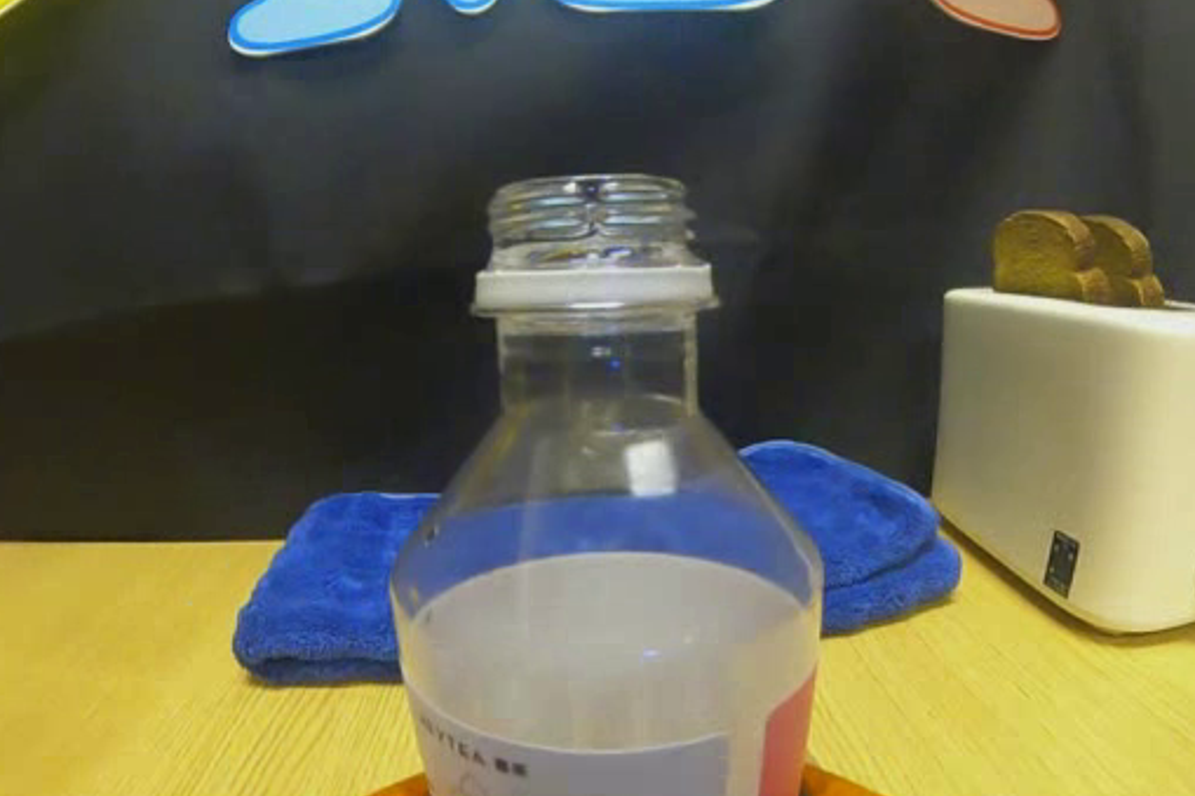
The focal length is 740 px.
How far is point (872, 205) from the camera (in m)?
0.45
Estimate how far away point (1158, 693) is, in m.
0.23
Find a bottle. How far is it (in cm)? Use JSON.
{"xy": [611, 574], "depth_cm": 8.3}
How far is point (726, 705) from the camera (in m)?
0.08
